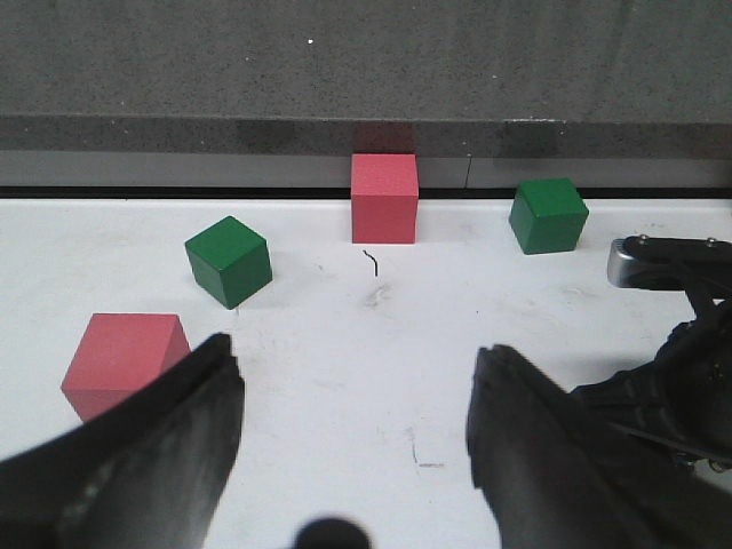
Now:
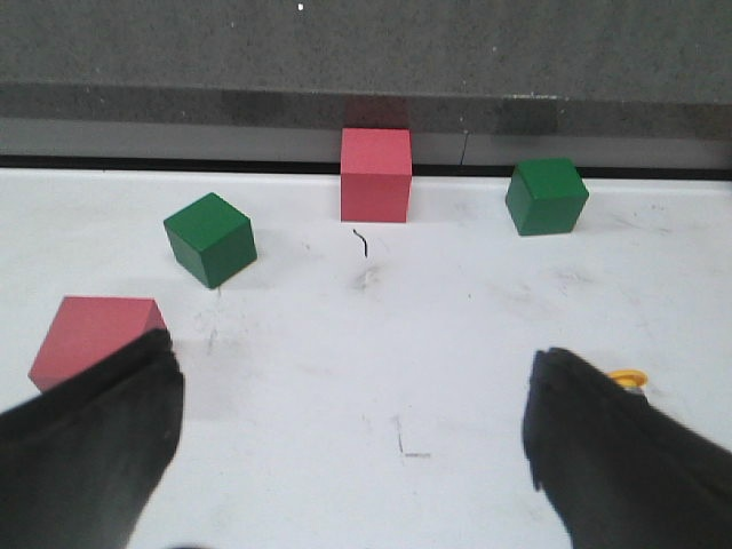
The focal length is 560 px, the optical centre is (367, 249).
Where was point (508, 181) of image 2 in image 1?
[511, 202]
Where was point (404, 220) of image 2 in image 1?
[412, 240]
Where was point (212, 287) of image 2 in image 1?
[230, 306]
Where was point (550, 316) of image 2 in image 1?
[556, 329]
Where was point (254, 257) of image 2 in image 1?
[270, 278]
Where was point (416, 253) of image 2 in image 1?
[425, 271]
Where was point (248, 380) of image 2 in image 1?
[266, 394]
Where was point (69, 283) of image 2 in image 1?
[96, 302]
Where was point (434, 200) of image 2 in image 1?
[440, 221]
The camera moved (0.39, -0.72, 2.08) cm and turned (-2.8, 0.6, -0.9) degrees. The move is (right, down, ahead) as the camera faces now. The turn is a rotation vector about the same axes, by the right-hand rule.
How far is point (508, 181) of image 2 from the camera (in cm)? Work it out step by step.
Same point in image 1: (511, 202)
Lens distortion: small
Without the rotation = (511, 202) rotated by (2.8, -0.6, 0.9) degrees = (506, 177)
Disparity in y = 177 - 181 = -4 px, too small to triangulate
Depth by eye: about 54.6 cm
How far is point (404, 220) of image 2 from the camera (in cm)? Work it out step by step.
Same point in image 1: (412, 240)
Lens distortion: small
Without the rotation = (412, 240) rotated by (2.8, -0.6, 0.9) degrees = (407, 213)
Disparity in y = 213 - 220 = -7 px, too small to triangulate
Depth by eye: about 50.3 cm
